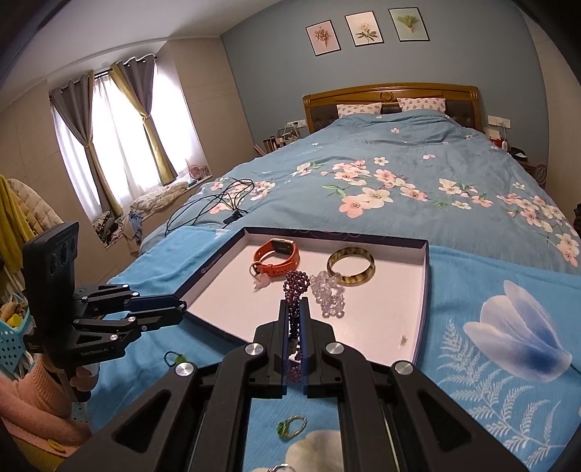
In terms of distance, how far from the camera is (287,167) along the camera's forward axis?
104.4 cm

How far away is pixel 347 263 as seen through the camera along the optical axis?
0.940ft

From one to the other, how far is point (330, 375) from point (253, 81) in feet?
9.99

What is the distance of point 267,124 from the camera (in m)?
2.50

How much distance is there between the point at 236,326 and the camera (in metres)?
0.25

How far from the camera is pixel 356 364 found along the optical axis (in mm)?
68

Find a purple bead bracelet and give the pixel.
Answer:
[296, 287]

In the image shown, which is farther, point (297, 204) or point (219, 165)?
point (219, 165)

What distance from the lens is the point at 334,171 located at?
680 millimetres

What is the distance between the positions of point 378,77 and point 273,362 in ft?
7.71

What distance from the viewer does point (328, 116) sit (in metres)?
1.94

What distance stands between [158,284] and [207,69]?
285.4 cm

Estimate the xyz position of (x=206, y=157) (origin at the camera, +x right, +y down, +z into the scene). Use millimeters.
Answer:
(-983, -1084, 2263)

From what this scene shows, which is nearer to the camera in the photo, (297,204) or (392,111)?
(297,204)

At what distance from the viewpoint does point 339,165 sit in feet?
2.47

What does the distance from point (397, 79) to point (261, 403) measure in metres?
2.35

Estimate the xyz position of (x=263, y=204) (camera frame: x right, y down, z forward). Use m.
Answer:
(-0.085, -0.140, 0.657)

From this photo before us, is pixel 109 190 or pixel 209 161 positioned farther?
pixel 209 161
